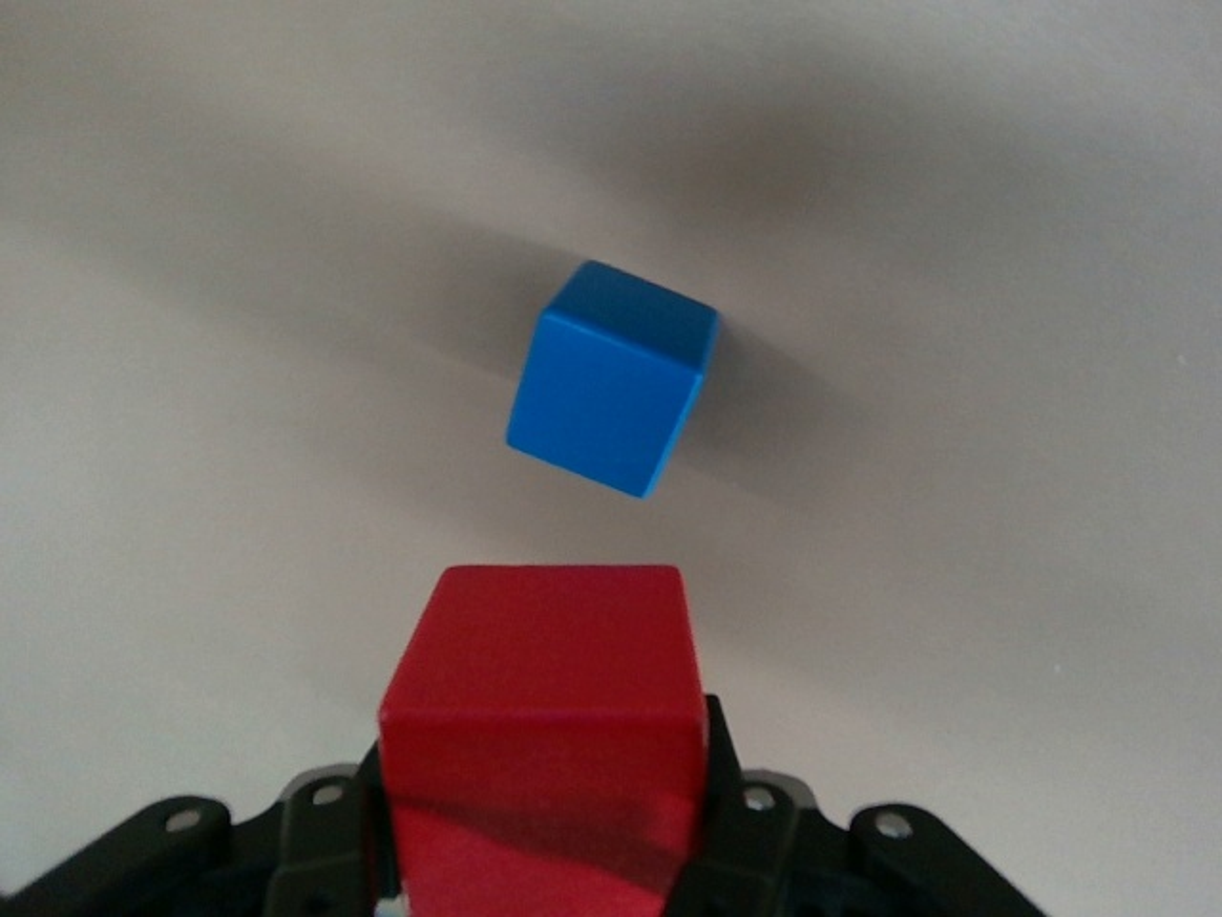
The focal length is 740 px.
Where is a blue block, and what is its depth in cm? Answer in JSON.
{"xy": [621, 348], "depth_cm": 20.7}
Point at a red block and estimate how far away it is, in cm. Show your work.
Position in the image: (545, 726)
Edges: (380, 741), (705, 741)
Apparent size = 705 - 380 = 325 px
Real size ~ 4.9 cm
Depth = focal length * real size / apparent size = 740 * 4.9 / 325 = 11.2 cm
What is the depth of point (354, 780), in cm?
12.0
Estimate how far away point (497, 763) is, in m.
0.11
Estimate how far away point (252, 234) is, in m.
0.27
